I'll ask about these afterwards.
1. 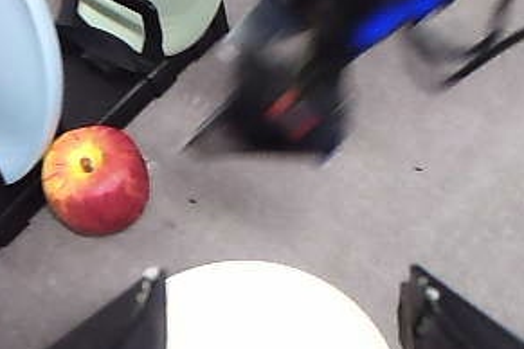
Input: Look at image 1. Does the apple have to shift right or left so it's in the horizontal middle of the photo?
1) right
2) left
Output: 1
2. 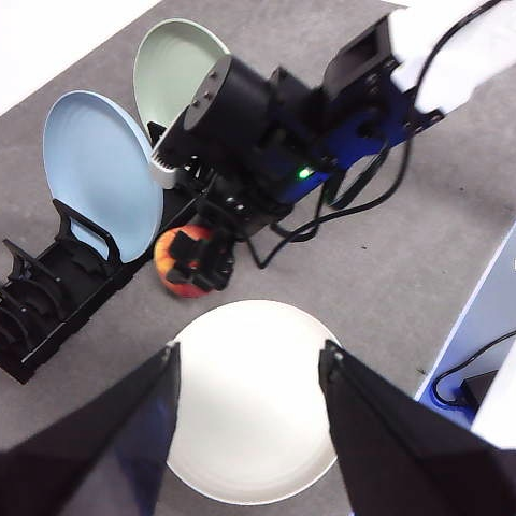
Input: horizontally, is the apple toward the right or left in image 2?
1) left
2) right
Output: 1
